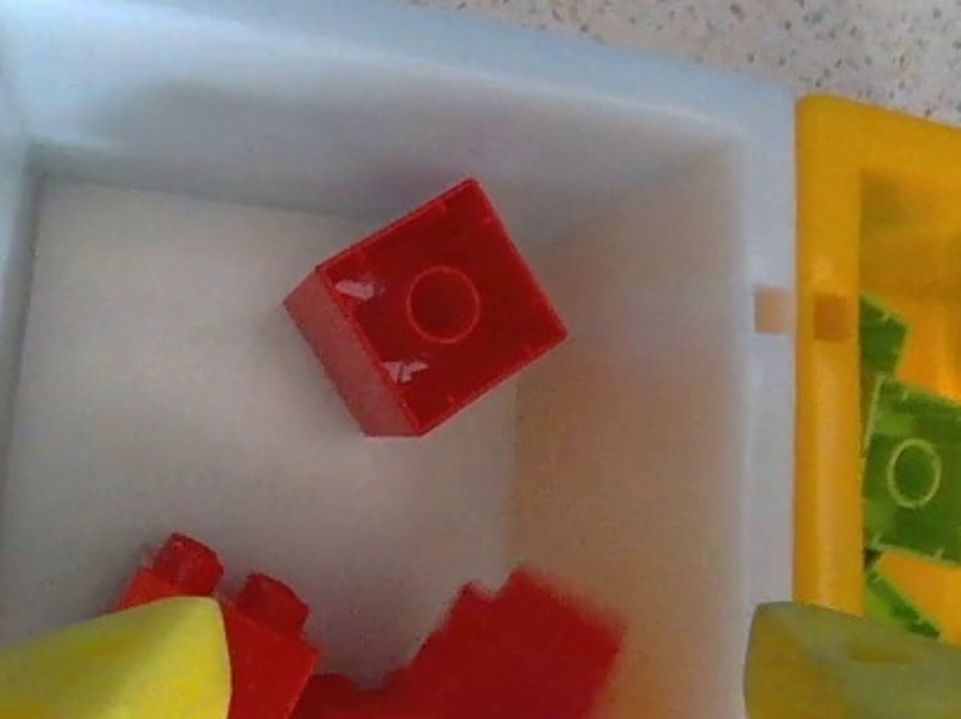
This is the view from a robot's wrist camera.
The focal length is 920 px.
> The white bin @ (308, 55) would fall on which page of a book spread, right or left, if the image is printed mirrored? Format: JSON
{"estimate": "right"}
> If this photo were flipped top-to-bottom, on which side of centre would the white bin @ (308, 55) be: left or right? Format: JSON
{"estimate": "left"}
